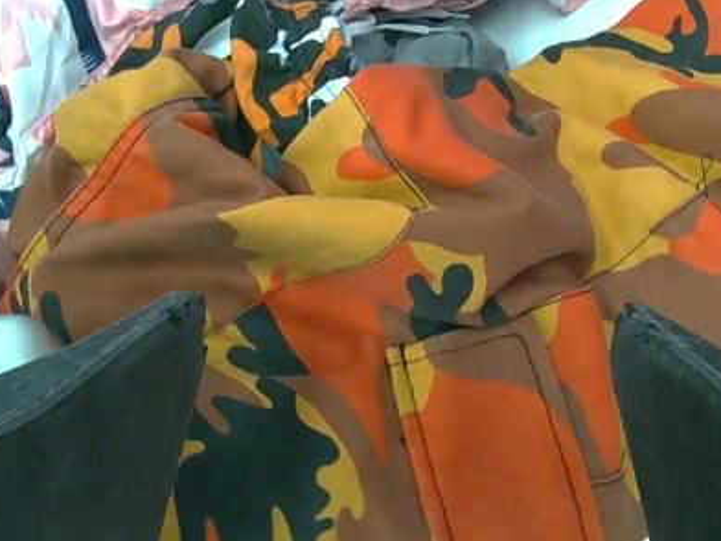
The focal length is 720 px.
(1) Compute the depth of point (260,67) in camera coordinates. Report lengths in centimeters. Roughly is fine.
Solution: approx. 30 centimeters
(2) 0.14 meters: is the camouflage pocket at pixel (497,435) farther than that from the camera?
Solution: yes
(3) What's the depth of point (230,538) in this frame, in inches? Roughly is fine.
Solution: approx. 10 inches
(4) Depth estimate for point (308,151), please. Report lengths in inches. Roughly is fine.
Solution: approx. 11 inches
